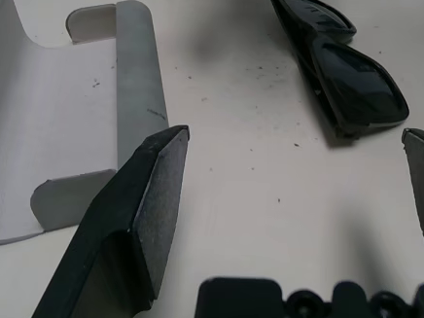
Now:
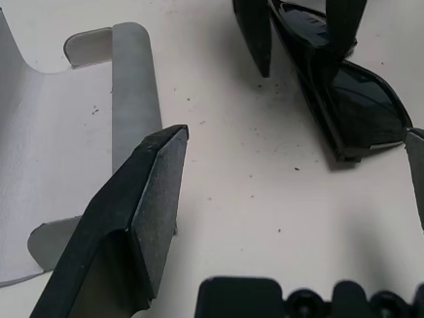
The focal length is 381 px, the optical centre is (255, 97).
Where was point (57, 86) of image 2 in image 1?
[58, 59]
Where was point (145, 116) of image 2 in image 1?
[149, 86]
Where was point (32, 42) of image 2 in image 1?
[32, 17]
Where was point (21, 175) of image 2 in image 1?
[21, 141]
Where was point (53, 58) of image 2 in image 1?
[54, 34]
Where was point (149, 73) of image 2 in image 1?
[153, 48]
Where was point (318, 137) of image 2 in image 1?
[317, 117]
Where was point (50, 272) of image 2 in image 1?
[49, 233]
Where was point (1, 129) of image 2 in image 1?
[2, 95]
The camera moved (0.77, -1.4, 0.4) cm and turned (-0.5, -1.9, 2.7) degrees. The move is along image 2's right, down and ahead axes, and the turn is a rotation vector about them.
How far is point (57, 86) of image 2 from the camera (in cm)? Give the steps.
Same point in image 1: (58, 59)
Lens distortion: small
With the camera's turn undone = (58, 59) rotated by (0.5, 1.9, -2.7) degrees = (72, 65)
Disparity in y = 65 − 86 = -21 px
Pixels from centre = 65 − 97 = -32 px
Depth = (focal length × move down − pixels from centre × move ahead) / disparity = (381 × (-1.4) − (-32) × 0.4) / (-21) = (-533.4 − (-12.8)) / (-21) = -520.6 / (-21) = 24.8 cm
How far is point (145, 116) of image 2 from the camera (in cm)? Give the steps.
Same point in image 1: (149, 86)
Lens distortion: small
With the camera's turn undone = (149, 86) rotated by (0.5, 1.9, -2.7) degrees = (162, 87)
Disparity in y = 87 − 116 = -29 px
Pixels from centre = 87 − 97 = -10 px
Depth = (focal length × move down − pixels from centre × move ahead) / disparity = (381 × (-1.4) − (-10) × 0.4) / (-29) = (-533.4 − (-4)) / (-29) = -529.4 / (-29) = 18.3 cm
